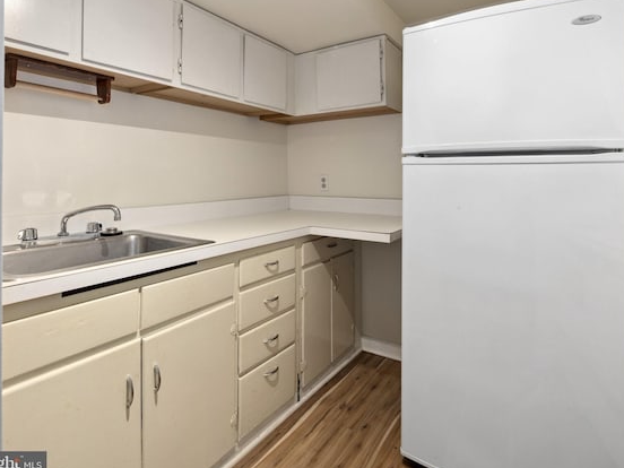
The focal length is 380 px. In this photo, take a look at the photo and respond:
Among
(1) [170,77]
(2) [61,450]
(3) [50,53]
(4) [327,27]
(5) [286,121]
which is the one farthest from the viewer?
(5) [286,121]

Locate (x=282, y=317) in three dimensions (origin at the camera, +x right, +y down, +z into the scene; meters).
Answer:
(-0.14, 0.40, 1.83)

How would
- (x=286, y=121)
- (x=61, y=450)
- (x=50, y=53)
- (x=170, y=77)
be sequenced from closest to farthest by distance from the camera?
(x=61, y=450), (x=50, y=53), (x=170, y=77), (x=286, y=121)

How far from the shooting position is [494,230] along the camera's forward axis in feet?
4.18

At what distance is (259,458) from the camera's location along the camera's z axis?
63.9 inches

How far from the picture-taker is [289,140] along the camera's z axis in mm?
2880

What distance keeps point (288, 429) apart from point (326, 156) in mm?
1743

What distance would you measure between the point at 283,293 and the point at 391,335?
1.05 m

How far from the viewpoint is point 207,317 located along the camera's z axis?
1442 mm

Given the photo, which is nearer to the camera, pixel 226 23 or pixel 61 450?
pixel 61 450

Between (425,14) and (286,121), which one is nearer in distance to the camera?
(425,14)

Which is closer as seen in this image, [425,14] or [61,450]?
[61,450]

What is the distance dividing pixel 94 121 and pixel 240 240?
861mm

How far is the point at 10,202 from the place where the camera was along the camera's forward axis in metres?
1.47

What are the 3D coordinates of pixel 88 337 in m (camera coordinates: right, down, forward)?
(-0.62, 0.29, 1.09)

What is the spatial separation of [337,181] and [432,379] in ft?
5.18

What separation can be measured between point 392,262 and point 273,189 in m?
1.00

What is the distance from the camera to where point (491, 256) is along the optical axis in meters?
1.28

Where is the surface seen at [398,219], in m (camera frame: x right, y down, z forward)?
(0.52, -0.08, 2.25)

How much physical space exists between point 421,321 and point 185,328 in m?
0.87

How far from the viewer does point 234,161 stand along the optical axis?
243 cm

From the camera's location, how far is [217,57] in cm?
191

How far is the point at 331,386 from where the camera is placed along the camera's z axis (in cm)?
218
